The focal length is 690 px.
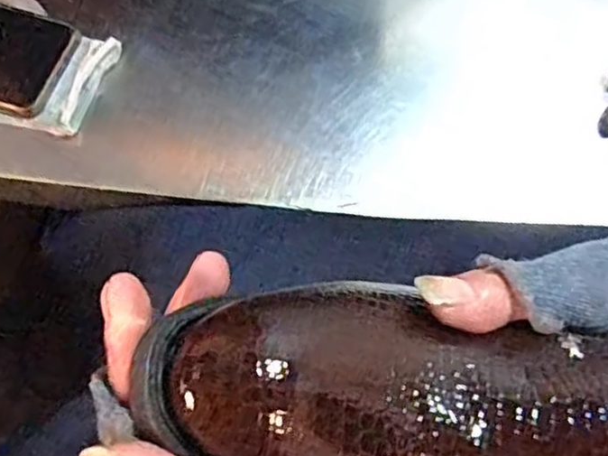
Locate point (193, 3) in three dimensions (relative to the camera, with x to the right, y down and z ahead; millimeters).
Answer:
(-85, -173, 524)

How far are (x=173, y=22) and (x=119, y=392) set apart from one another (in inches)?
14.43

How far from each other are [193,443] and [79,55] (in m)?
0.361

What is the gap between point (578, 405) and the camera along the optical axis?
0.236 meters

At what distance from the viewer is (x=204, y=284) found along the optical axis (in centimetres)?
24.9

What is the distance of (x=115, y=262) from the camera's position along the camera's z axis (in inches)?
20.04

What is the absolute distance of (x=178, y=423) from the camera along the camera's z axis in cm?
21.1

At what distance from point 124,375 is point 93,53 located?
33.2 cm

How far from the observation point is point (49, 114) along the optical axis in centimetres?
47.8

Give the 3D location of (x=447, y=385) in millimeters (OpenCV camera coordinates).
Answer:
(50, 55, 240)

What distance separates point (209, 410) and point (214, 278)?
59mm

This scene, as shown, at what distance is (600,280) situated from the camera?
271 millimetres

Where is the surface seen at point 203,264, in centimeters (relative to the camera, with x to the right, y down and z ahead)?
(-3.7, 1.3, 25.2)

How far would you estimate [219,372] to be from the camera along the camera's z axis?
20.7 centimetres

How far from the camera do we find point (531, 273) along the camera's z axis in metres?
0.264

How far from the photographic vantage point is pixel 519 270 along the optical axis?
0.263m
